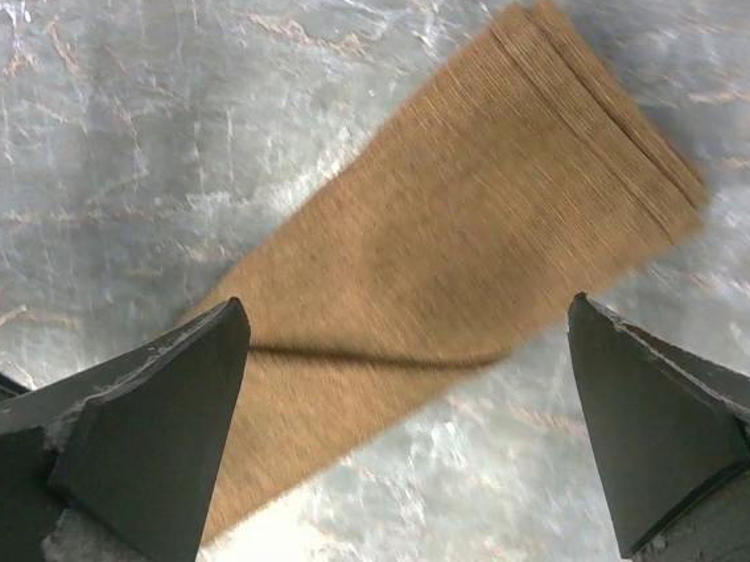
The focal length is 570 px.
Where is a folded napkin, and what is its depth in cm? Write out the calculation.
Pixel: (477, 193)
Edge pixels: (333, 178), (464, 379)
Apparent size = sqrt((464 - 333)^2 + (379 - 178)^2) = 240 px
Actual size: about 9.0 cm
Distance from the camera = focal length * actual size / apparent size = 570 * 9.0 / 240 = 21.4 cm
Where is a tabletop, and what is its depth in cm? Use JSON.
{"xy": [54, 87], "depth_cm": 24.2}
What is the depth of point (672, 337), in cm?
19.5
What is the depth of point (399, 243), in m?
0.207
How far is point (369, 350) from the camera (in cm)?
21.4
